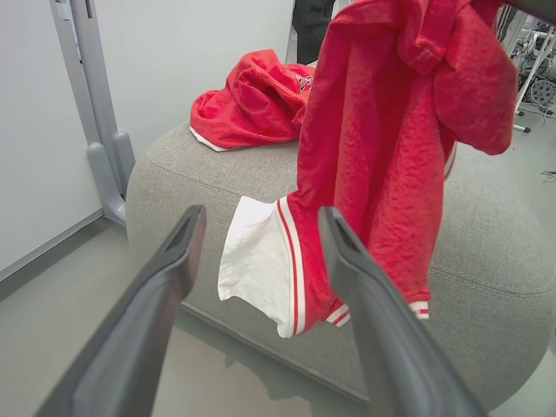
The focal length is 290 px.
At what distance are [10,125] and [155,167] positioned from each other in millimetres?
280

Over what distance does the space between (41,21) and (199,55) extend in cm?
42.2

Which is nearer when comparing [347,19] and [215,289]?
[347,19]

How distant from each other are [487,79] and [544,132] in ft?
7.839

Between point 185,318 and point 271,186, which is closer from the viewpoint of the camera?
point 271,186

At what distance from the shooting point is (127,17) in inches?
20.55

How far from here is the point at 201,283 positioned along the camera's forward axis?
376mm

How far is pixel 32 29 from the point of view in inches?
15.05

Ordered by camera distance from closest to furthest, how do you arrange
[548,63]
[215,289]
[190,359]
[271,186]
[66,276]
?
[271,186] → [215,289] → [190,359] → [66,276] → [548,63]

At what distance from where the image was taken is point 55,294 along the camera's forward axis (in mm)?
523

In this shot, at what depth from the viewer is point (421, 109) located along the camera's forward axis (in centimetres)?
20.2

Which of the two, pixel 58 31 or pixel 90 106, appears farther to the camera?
pixel 90 106

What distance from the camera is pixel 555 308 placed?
27.7 centimetres

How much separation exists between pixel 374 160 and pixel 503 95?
8.7 centimetres

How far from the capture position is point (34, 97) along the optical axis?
0.419 metres

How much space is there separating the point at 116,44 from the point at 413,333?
2.238 feet

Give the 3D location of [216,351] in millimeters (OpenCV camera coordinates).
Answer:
(-107, 254, 494)

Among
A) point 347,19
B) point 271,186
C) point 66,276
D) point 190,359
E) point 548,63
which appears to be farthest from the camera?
point 548,63

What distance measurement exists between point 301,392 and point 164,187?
1.293 ft

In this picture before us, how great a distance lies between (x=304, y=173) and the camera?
0.262 meters

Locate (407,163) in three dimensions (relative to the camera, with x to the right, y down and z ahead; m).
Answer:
(0.094, -0.033, 0.212)

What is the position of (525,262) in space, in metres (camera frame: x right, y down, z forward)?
(0.240, 0.052, 0.285)

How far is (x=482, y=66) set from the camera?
0.568ft
